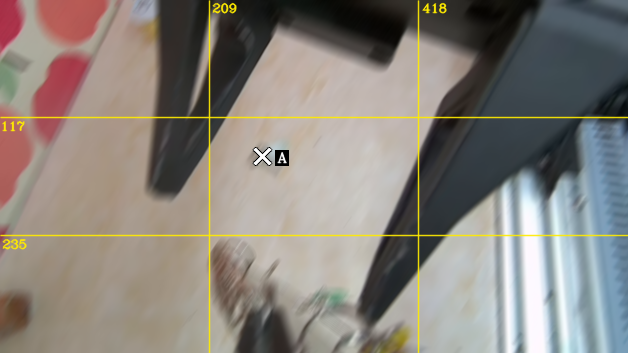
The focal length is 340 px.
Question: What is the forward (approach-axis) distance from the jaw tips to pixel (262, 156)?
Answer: 0.380 metres

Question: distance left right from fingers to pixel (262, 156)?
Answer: Right: 0.004 metres

